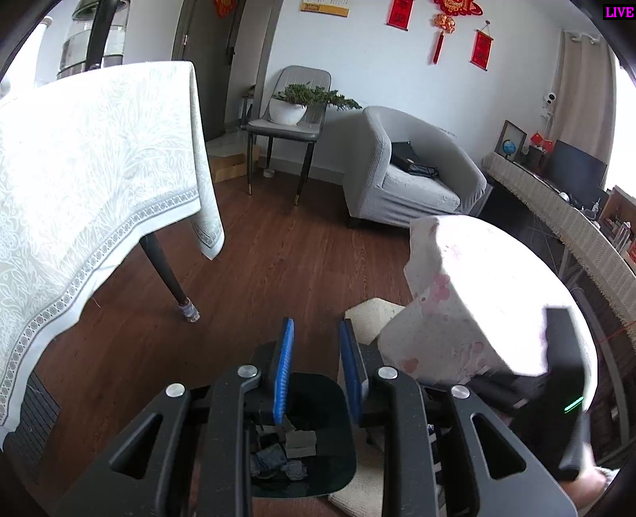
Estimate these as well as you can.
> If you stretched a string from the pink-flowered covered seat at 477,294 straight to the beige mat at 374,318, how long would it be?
Approx. 60.9 cm
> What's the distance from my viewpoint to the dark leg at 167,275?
Approx. 55.6 cm
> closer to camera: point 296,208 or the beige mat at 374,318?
The beige mat at 374,318
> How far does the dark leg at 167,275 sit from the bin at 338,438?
Approx. 55.4 cm
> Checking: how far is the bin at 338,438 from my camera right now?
Approx. 37.1 cm
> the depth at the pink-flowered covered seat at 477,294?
Approx. 27.3 cm
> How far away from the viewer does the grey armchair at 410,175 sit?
Approx. 115.8 cm
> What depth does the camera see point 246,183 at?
Approx. 152.4 cm
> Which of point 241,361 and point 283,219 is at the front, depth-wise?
Point 241,361
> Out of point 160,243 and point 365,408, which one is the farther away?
Point 160,243
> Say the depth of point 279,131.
Approx. 116.4 cm
